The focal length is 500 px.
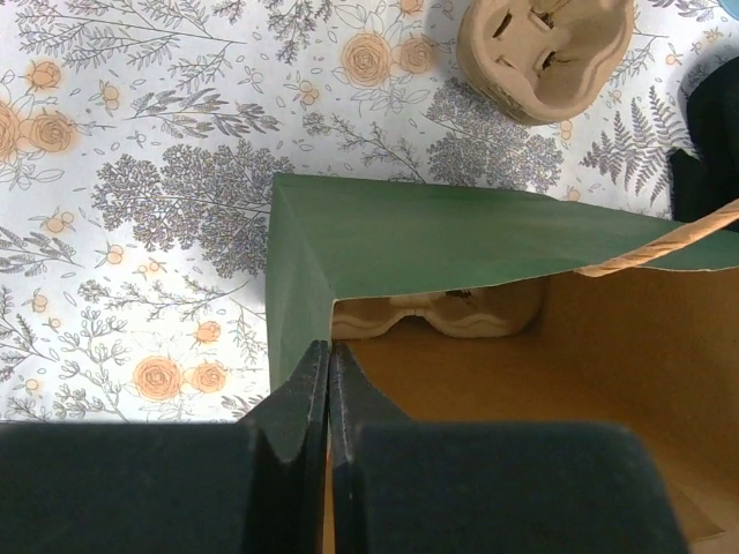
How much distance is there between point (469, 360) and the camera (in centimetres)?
34.4

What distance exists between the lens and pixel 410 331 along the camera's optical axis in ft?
1.29

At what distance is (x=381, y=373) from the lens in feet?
1.03

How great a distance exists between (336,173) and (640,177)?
0.899ft

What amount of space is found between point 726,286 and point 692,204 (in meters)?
0.26

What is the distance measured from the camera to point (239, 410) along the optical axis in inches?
16.42

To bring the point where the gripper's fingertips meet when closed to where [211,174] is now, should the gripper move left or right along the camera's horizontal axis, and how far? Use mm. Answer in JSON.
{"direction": "left", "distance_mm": 110}

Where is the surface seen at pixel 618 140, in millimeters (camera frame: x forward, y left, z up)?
(444, -216, 119)

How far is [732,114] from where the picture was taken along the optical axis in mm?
418

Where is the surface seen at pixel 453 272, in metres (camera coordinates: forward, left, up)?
(0.155, -0.026, 0.001)

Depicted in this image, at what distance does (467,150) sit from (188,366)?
11.45 inches

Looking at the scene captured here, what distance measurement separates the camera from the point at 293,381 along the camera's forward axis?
0.11 metres

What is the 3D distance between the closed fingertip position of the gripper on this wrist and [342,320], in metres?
0.21

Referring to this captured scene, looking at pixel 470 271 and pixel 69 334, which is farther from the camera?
pixel 69 334

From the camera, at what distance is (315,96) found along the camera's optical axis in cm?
38.2

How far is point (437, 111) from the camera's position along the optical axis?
1.328 ft

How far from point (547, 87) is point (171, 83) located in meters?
0.28

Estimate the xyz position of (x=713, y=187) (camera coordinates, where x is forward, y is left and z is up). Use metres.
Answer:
(0.451, -0.300, 0.078)

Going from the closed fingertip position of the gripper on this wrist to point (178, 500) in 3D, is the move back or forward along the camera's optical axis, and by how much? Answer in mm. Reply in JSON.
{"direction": "back", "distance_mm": 119}

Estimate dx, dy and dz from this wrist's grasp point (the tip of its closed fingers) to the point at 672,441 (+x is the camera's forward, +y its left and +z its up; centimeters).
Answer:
(10.4, -16.1, -6.1)

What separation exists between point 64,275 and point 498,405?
326 mm

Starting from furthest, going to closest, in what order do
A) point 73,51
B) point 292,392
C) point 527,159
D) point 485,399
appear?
point 527,159 > point 73,51 > point 485,399 > point 292,392

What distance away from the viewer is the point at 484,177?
42.4cm

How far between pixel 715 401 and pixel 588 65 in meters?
0.23

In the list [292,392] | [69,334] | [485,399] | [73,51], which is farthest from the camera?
[69,334]

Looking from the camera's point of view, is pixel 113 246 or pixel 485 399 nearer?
pixel 485 399
